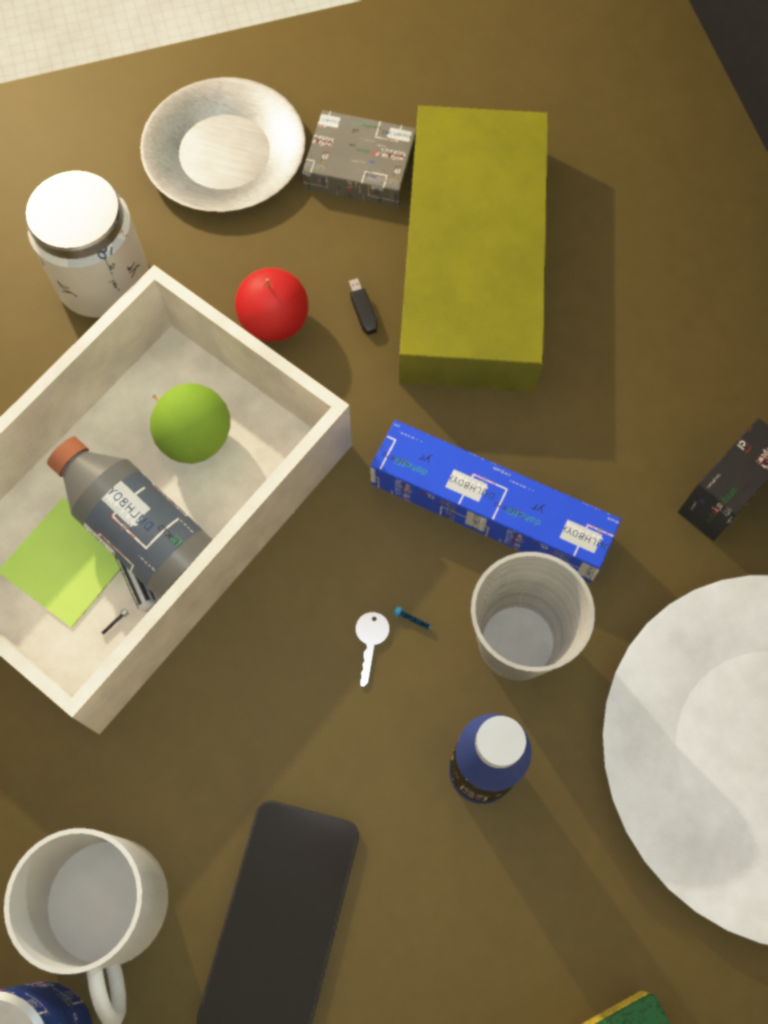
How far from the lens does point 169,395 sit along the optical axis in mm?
833

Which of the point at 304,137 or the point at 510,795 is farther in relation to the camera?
the point at 304,137

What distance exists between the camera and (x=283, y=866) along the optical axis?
76.2 centimetres

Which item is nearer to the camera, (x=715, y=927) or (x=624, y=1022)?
(x=624, y=1022)

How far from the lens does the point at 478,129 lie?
935 millimetres

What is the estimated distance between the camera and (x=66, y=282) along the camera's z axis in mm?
874

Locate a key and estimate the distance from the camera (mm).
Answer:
(371,638), 825 mm

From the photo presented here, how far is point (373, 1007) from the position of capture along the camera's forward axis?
73.8 cm

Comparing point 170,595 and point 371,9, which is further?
point 371,9

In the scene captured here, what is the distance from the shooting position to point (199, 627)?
2.729ft

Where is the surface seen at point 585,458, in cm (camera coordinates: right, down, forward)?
(16.5, -4.4, 88.1)

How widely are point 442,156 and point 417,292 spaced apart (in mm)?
137

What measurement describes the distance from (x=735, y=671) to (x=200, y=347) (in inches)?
19.91

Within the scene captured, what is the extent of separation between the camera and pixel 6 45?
2115mm

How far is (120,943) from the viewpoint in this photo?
671 mm

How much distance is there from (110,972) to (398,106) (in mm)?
770

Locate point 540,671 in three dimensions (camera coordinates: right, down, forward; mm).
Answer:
(106, 108, 729)

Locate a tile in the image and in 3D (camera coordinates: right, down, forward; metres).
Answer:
[61,565], at (-0.253, 0.042, 0.844)

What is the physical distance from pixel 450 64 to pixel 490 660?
23.22 inches
